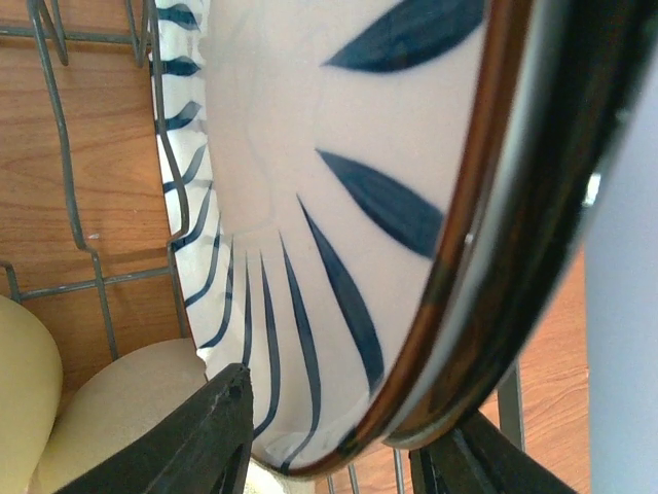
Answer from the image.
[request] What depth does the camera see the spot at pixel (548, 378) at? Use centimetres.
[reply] Around 34.9 centimetres.
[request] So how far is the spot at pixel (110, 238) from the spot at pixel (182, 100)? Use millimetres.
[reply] Around 74 millimetres.
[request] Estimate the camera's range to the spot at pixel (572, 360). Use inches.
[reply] Around 14.4 inches.
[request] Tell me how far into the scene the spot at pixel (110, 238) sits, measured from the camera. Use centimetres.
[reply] Around 18.9 centimetres.
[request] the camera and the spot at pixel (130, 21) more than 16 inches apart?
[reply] No.
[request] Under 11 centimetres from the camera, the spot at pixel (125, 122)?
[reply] No.
